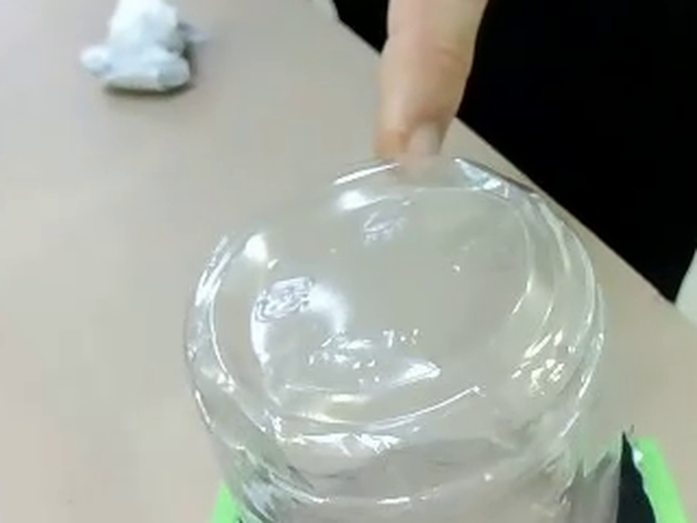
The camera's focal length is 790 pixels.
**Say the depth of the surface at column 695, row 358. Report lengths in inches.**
8.2 in

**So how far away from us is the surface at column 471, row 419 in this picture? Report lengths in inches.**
4.4 in

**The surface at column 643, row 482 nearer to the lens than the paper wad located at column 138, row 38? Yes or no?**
yes

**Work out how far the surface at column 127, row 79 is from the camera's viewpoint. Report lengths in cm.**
36.6 cm

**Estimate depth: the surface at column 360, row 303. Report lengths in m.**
0.127 m

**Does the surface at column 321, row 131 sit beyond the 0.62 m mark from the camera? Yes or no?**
no

